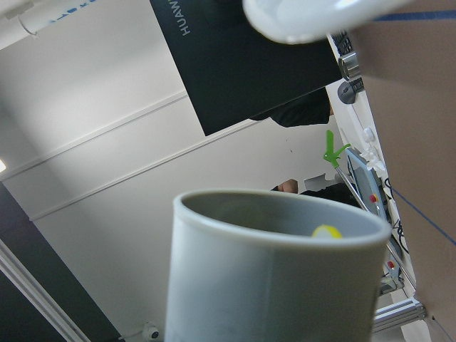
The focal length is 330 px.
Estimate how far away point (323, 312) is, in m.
0.105
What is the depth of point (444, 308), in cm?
77.6
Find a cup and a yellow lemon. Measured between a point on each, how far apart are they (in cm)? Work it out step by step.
Cup: pixel (271, 285), depth ≈ 10.2 cm
Yellow lemon: pixel (326, 231), depth ≈ 13.6 cm
Offset across the image ≈ 2.9 cm
Depth offset = 13.6 − 10.2 = 3.4 cm
Total distance = √(offset across the image² + depth offset²) = √(2.9² + 3.4²) = 4.5 cm
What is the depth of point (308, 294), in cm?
10.3
